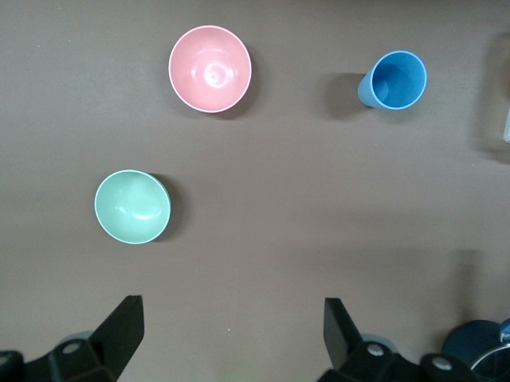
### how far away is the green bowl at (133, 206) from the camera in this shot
I'd say 23.2in.

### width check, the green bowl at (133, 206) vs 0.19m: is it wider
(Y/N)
N

